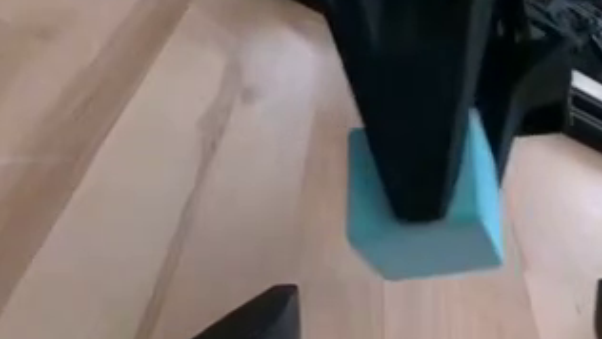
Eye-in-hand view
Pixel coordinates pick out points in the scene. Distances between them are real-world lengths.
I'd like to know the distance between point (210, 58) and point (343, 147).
about 9.4 cm
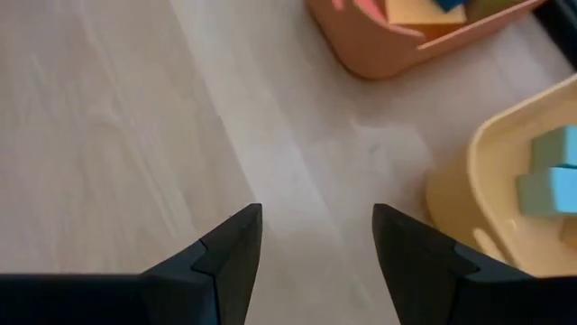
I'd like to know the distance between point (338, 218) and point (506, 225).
about 12.5 cm
